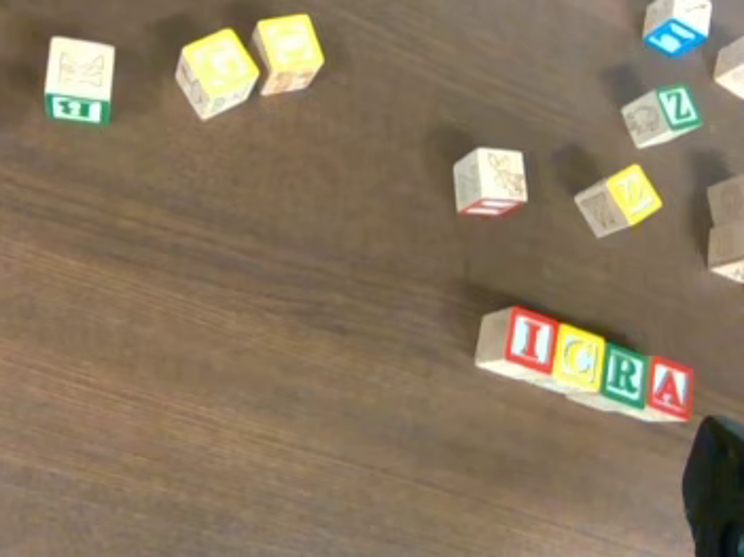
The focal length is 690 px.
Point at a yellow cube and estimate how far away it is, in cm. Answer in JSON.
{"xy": [287, 37], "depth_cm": 36.9}
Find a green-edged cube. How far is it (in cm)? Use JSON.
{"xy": [664, 115], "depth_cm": 43.9}
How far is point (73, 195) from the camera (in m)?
0.344
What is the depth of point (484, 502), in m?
0.365
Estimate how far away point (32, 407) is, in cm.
31.4
